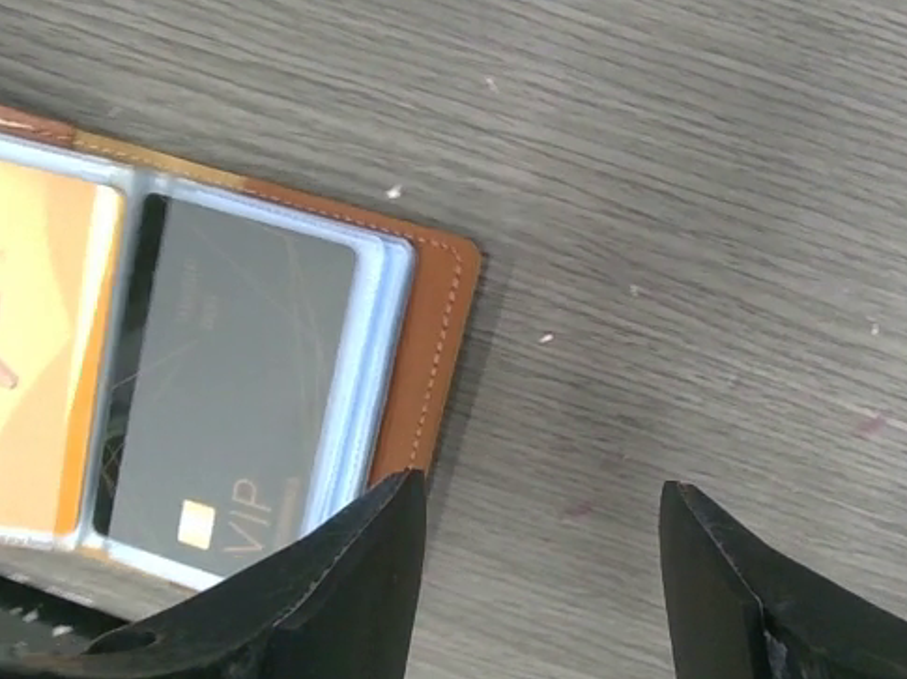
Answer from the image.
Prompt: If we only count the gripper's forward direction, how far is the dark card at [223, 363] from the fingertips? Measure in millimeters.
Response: Roughly 45 millimeters.

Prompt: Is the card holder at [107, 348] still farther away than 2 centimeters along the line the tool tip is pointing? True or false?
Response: True.

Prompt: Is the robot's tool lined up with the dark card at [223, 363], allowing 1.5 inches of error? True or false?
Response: False.

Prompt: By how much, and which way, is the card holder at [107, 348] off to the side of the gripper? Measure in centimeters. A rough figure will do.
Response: Left 10 centimeters.

